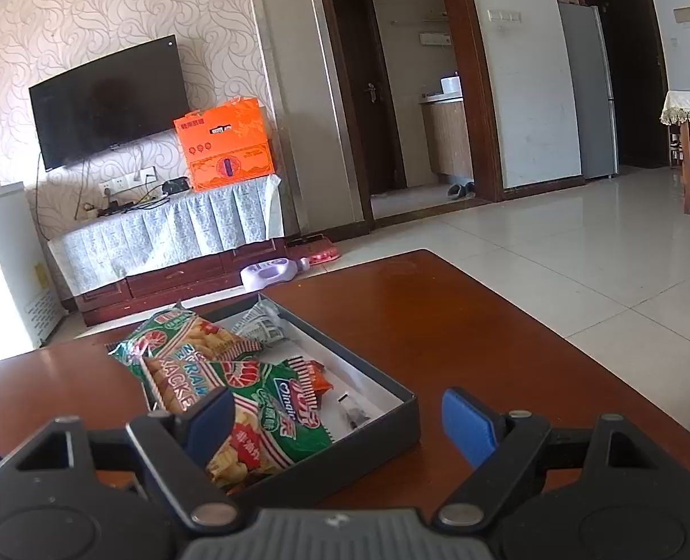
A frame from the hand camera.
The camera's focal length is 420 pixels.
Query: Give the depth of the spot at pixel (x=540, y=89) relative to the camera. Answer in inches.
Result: Approx. 101.1 in
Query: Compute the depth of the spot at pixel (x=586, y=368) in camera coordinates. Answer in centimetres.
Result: Approx. 31.1 cm
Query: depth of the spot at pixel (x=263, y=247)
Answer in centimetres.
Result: Approx. 204.0 cm
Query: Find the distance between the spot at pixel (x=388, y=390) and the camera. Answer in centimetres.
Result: Approx. 29.4 cm
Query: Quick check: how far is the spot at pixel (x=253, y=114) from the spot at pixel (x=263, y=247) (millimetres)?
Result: Approx. 652 mm
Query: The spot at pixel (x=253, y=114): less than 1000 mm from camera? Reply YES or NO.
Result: NO
